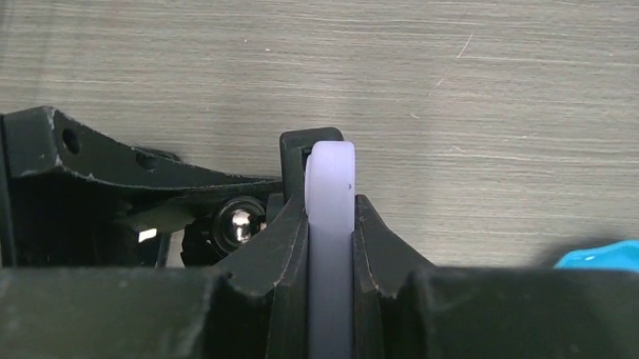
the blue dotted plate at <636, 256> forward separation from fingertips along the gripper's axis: 6.6 cm
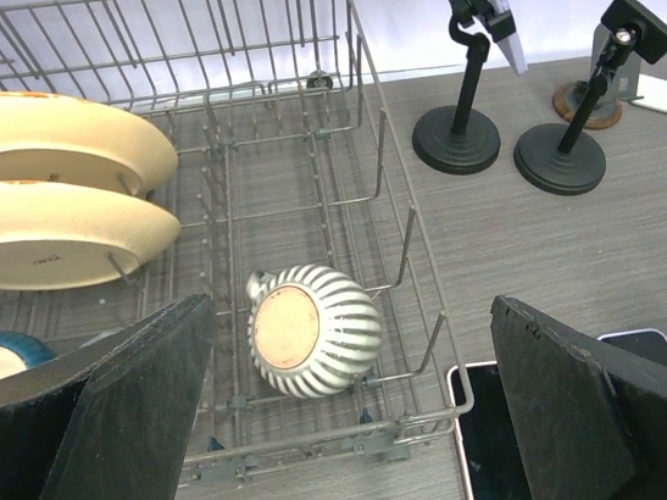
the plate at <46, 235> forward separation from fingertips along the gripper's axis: 13.3 cm
